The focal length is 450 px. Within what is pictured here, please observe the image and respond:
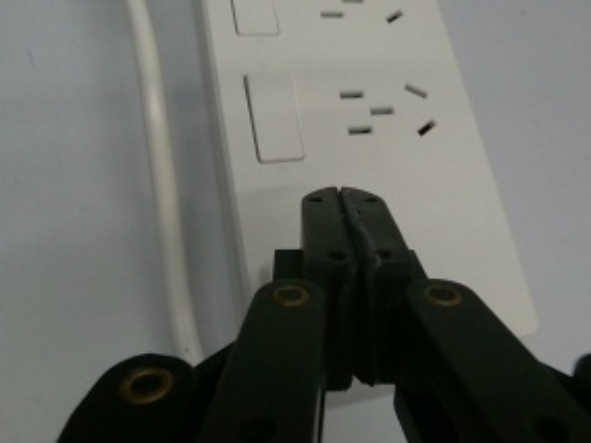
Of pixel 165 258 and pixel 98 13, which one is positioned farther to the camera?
pixel 98 13

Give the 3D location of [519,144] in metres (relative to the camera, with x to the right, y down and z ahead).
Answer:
(0.093, -0.032, 0.185)

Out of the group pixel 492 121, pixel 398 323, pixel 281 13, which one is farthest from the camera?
pixel 492 121

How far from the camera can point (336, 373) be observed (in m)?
0.080

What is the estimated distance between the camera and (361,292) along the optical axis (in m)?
0.081

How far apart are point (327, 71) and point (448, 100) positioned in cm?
4.3

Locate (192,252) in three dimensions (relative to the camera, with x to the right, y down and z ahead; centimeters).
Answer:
(-3.2, 1.0, 14.3)

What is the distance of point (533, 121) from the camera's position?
19.0cm

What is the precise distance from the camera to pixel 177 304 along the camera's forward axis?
125 mm

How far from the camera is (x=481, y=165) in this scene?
5.77 inches

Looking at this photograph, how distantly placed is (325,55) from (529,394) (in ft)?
0.400

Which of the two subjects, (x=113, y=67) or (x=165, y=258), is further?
(x=113, y=67)

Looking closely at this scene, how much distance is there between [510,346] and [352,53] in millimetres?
115

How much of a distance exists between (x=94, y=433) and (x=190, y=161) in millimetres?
110

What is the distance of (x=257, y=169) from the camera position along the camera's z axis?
0.131 m

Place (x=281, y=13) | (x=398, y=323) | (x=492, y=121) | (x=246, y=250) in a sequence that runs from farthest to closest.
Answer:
1. (x=492, y=121)
2. (x=281, y=13)
3. (x=246, y=250)
4. (x=398, y=323)

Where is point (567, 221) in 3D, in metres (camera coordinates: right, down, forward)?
(0.110, 0.000, 0.178)

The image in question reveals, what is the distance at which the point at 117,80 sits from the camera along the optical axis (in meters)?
0.156

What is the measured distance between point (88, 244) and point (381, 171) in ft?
0.303

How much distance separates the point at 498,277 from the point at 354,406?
2.34 inches

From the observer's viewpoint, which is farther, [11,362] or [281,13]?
[281,13]

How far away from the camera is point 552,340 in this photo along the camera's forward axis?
0.161 metres

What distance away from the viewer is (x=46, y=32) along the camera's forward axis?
0.156 metres
